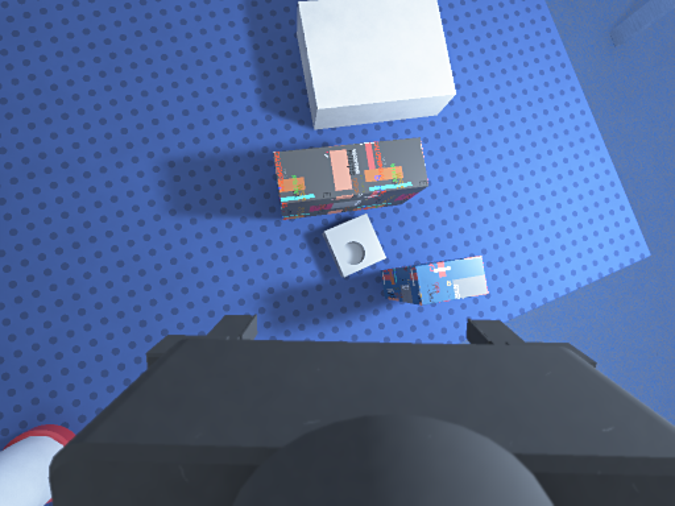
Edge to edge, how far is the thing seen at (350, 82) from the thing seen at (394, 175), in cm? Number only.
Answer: 6.8
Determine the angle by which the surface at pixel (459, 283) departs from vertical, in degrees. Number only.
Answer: 90
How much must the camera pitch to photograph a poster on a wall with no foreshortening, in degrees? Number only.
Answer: 81
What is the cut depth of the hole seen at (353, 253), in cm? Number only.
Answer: 1.9
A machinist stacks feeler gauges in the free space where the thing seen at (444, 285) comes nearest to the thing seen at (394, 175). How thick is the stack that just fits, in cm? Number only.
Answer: 9.4
